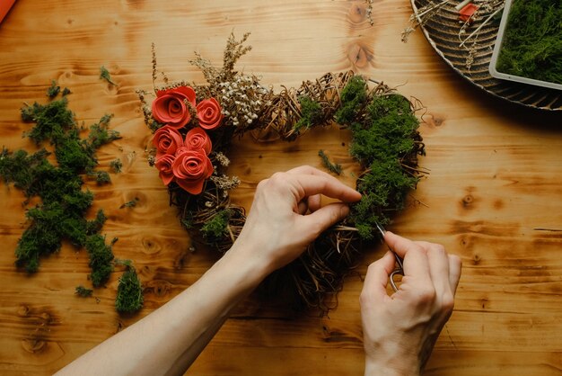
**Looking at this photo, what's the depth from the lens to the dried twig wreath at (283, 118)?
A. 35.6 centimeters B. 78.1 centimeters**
B.

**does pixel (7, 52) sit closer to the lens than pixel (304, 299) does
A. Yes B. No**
B.

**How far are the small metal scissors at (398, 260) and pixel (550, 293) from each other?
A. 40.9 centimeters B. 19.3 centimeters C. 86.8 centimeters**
B.

